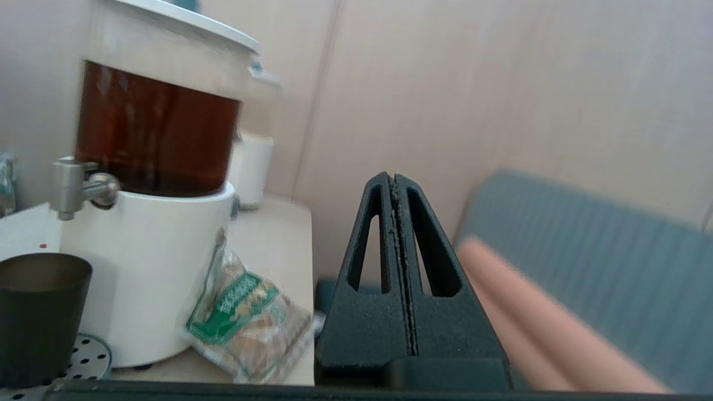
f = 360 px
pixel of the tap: (78,186)
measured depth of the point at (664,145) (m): 1.138
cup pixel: (39,323)
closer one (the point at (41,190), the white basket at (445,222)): White basket not visible.
